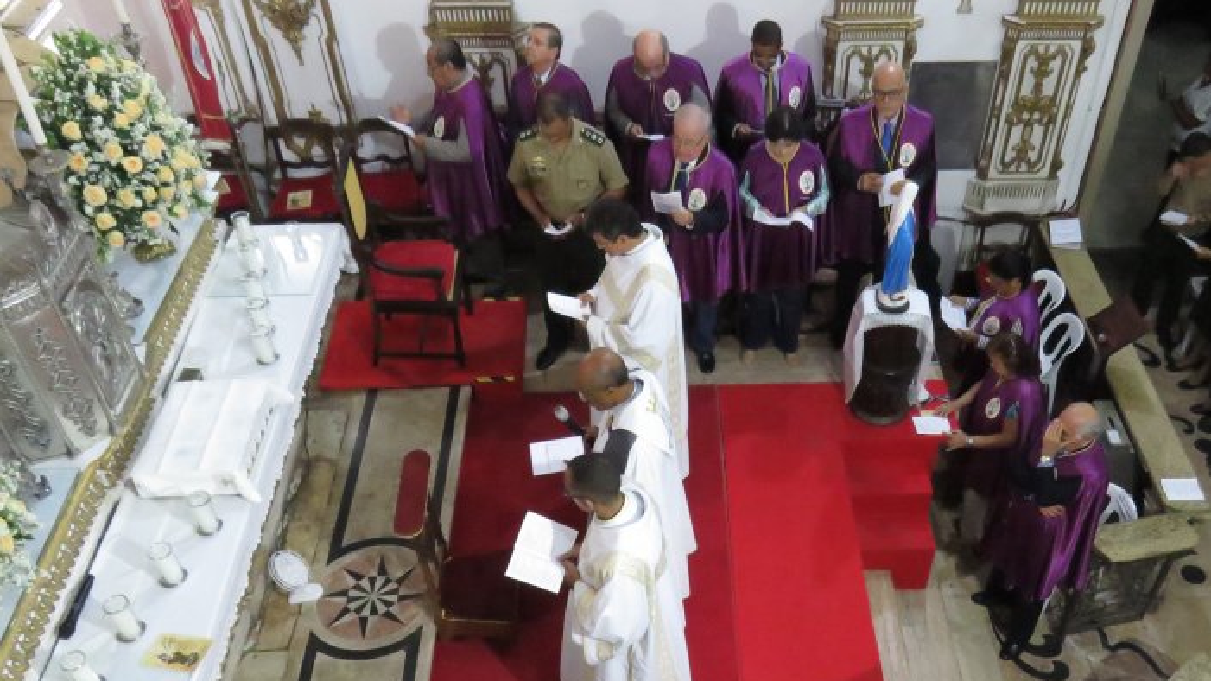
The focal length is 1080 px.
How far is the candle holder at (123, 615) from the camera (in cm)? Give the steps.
Opposite edges: (108, 596), (137, 640)
Actual span ≈ 18.6 cm
Span in pixels = √((137 − 108)² + (640 − 596)²) = 53 px
Distance from the camera = focal length × actual span / span in pixels = 1080 × 18.6 / 53 = 379.0 cm
